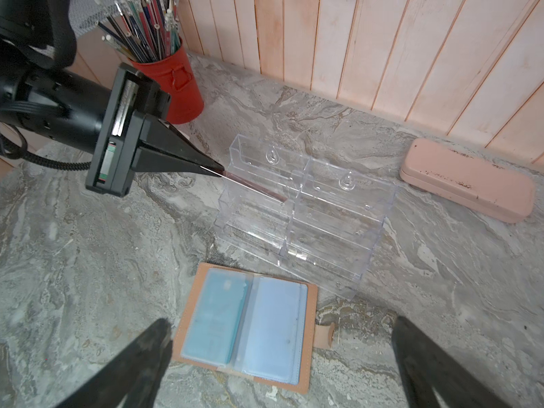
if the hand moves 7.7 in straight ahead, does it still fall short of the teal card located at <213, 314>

nope

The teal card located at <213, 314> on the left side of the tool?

yep

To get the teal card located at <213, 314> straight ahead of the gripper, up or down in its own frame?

down

